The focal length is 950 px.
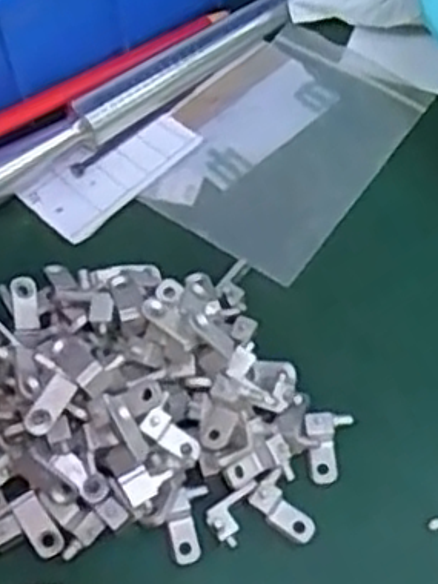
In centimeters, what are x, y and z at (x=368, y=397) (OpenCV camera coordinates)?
(5.5, 3.9, 35.4)

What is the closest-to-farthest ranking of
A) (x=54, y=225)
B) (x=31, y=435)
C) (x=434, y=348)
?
1. (x=31, y=435)
2. (x=434, y=348)
3. (x=54, y=225)

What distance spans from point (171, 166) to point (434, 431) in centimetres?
15.7

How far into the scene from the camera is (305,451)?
0.339 m

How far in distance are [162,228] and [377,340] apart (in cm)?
10.2

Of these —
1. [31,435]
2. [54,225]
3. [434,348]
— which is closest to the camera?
[31,435]

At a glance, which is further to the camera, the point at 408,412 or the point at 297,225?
the point at 297,225

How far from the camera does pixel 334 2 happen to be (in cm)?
42.6

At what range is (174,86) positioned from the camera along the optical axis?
0.424m

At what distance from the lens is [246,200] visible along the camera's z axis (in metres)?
0.399

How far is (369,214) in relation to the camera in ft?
1.300

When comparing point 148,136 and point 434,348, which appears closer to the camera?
point 434,348

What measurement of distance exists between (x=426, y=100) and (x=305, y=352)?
0.463 ft

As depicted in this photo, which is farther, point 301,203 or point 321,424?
point 301,203

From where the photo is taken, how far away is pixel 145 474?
31.7cm

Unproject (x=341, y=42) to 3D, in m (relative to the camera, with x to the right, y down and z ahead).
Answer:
(0.058, -0.118, 0.445)

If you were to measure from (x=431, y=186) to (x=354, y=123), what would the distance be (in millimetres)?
46

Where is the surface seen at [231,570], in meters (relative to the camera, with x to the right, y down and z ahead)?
(0.004, 0.094, 0.324)

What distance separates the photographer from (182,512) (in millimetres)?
329

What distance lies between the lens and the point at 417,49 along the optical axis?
443mm

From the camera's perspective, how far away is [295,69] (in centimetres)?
43.6

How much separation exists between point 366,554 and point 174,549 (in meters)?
0.065
